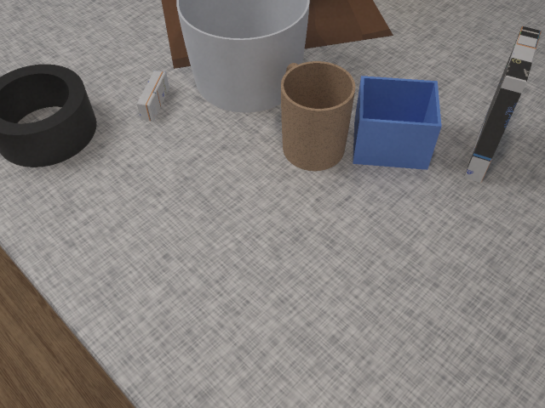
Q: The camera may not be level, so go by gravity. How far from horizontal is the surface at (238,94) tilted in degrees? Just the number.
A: 85
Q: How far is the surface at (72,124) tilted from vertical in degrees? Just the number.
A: 0
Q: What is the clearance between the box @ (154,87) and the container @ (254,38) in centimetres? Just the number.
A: 2.9
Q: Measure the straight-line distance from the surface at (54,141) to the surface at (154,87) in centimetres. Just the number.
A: 12.4
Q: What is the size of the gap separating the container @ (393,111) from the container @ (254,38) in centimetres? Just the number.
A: 7.5
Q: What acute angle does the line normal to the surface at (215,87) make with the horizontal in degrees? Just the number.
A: 5
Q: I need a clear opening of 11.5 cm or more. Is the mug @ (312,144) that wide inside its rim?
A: Nope
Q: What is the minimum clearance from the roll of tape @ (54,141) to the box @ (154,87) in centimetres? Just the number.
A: 4.9
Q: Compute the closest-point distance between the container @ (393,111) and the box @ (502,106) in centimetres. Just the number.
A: 3.7
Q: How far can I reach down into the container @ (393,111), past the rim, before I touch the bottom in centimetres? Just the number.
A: 6.0
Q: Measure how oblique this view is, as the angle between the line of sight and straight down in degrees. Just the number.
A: 37
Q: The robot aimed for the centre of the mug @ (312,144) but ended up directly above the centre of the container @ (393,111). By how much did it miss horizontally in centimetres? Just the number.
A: 8.2
